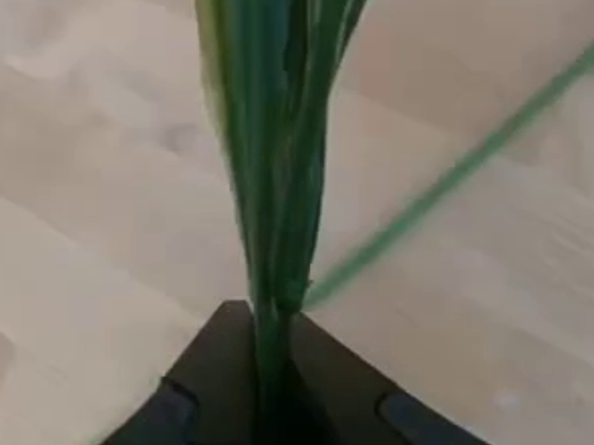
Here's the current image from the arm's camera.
What is the depth value of the surface at x=466, y=150? 0.216 m
how far is it the surface at x=466, y=150 to the surface at x=389, y=335 0.064 m
Give me the direct distance from the surface at x=401, y=260 to the surface at x=460, y=288. 0.019 m
Can you tell how far the surface at x=234, y=256 is from the camera? 0.223 m
What's the depth of the surface at x=401, y=260 in this frame? 0.215 m
Find the real distance, not the image one, between the surface at x=486, y=425 and the surface at x=399, y=292. 0.046 m
